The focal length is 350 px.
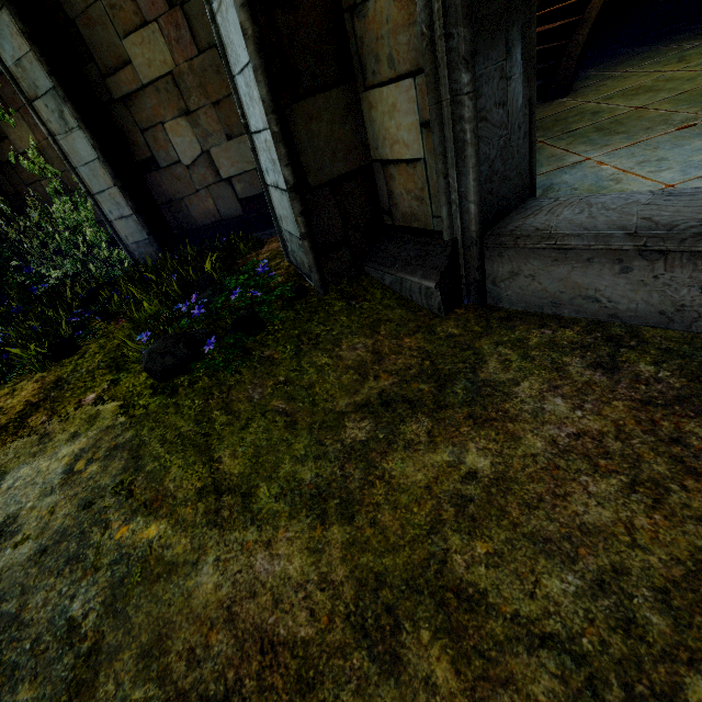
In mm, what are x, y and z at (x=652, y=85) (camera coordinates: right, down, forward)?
(4038, -3567, 4707)

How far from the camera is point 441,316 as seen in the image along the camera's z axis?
2.65m

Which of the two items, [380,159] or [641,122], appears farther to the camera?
[641,122]

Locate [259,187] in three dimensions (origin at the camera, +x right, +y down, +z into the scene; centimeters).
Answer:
(-125, -224, 479)

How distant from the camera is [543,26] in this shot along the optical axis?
6500 millimetres

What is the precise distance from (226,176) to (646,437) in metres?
5.28

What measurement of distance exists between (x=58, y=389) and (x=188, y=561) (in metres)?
2.43

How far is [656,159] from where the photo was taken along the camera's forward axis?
3.03 metres

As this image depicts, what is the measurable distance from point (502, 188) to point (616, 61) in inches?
278

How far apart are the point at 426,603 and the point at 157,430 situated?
1815mm

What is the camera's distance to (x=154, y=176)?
5207mm

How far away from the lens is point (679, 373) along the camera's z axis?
1.76m

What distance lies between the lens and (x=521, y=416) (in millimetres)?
1814

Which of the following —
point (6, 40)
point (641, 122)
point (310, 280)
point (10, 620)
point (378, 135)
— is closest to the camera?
point (10, 620)

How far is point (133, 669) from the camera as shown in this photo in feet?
4.43

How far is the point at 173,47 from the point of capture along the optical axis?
4102 millimetres

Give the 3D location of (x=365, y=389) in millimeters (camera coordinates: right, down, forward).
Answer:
(93, 246, 2215)

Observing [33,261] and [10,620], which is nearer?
[10,620]

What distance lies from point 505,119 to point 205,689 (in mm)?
3154

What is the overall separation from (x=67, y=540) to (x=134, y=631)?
0.66 m

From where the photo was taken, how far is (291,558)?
4.95 feet

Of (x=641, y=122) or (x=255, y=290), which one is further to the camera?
(x=641, y=122)

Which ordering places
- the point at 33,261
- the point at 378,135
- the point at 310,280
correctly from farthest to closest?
1. the point at 33,261
2. the point at 310,280
3. the point at 378,135
